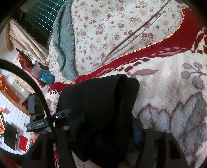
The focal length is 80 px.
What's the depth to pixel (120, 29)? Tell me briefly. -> Approximately 26.3 cm.
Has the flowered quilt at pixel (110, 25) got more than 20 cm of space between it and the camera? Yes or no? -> Yes.
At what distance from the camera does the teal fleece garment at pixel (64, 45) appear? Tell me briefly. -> 47.9 cm.
